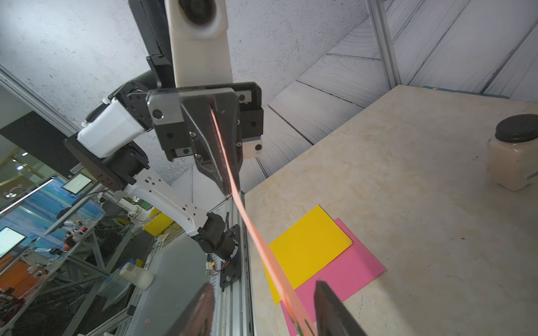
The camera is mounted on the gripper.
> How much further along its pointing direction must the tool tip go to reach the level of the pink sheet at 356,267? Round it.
0.19 m
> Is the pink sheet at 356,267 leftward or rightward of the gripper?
Right
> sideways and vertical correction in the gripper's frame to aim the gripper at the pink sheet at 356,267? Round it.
Right 0.17 m, then down 0.21 m
